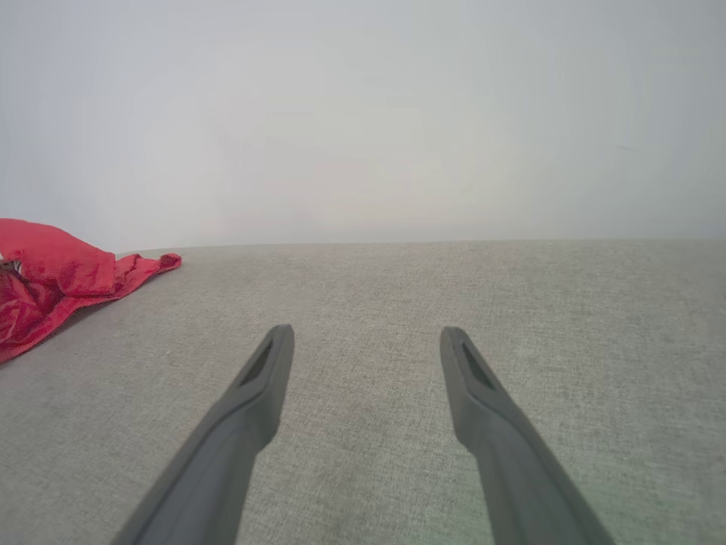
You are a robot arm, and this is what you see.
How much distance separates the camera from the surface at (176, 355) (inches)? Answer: Depth: 10.4 in.
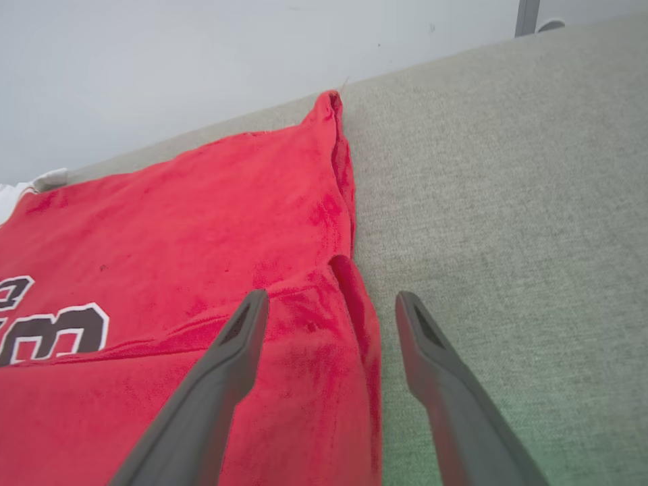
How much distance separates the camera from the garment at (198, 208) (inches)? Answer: Depth: 8.5 in.
